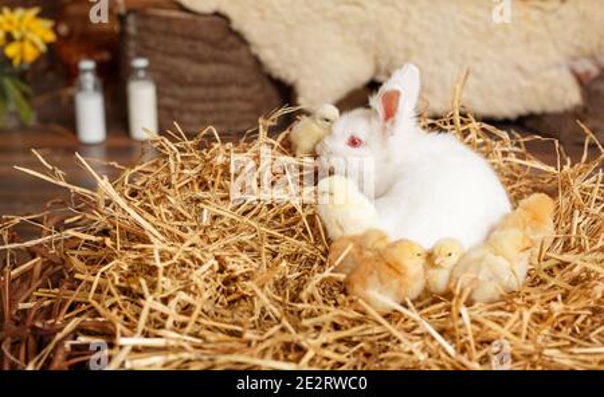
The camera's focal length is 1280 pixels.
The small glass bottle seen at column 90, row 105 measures 5 cm across.
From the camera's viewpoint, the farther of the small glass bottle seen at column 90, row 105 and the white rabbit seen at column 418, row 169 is the small glass bottle.
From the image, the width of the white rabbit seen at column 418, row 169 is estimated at 10 cm.
